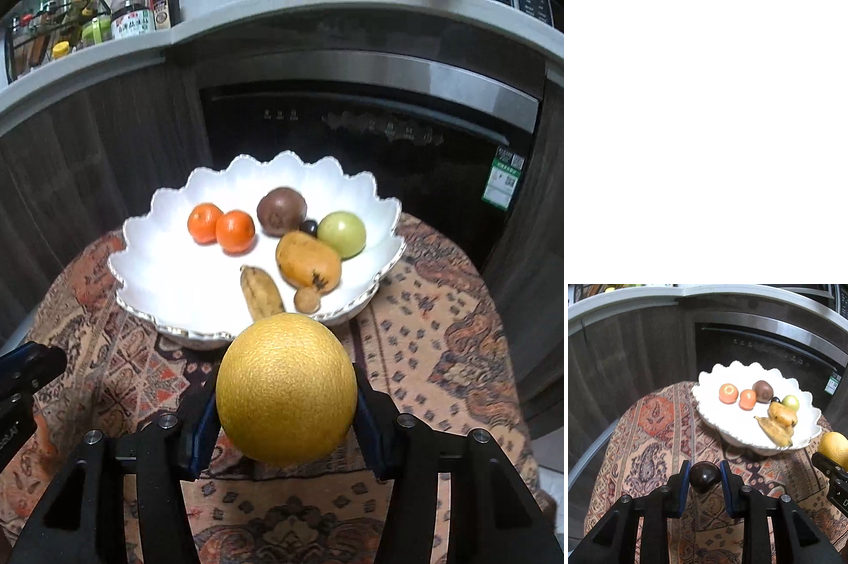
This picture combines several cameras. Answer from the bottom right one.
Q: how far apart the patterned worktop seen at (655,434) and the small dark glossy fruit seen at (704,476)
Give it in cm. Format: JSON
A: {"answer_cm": 19.0}
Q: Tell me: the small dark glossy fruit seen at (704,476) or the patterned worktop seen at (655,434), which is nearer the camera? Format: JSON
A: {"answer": "small dark glossy fruit"}
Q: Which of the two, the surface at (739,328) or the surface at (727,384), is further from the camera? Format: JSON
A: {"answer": "surface at (739,328)"}
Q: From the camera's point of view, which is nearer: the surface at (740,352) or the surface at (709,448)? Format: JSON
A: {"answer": "surface at (709,448)"}
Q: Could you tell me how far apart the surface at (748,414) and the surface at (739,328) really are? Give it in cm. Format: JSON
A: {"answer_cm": 32.7}
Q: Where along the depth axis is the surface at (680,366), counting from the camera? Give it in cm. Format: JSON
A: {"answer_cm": 54.1}
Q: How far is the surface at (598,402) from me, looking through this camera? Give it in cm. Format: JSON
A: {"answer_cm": 27.5}
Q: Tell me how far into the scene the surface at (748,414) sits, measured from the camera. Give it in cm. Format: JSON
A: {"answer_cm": 29.1}
